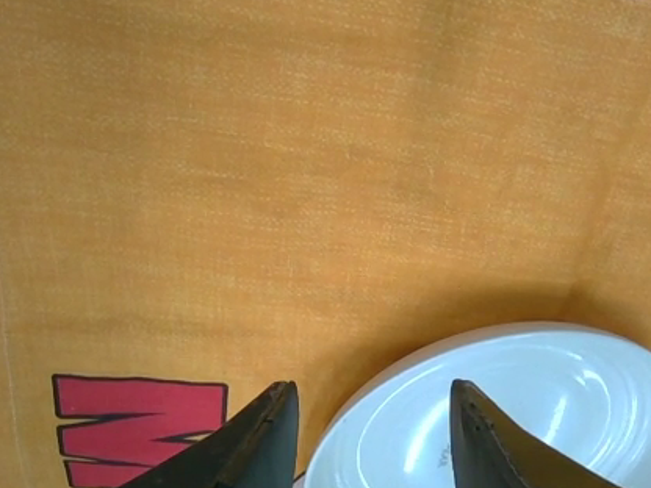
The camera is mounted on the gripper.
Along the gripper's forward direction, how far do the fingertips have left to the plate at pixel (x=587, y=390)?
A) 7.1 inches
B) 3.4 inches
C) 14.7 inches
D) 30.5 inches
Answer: B
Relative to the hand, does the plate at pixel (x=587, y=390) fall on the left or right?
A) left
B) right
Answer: B
